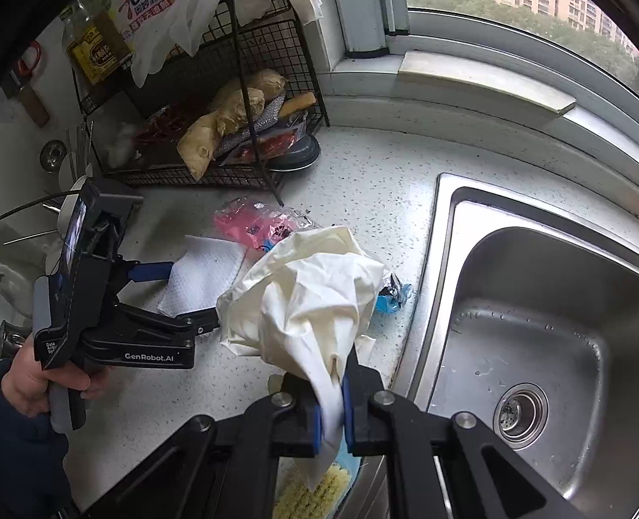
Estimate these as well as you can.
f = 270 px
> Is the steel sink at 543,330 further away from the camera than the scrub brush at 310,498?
yes
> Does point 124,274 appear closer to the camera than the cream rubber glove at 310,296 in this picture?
no
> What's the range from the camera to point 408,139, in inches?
Around 10.7 inches.
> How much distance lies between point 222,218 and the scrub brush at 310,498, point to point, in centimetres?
Looks like 23.9 centimetres.
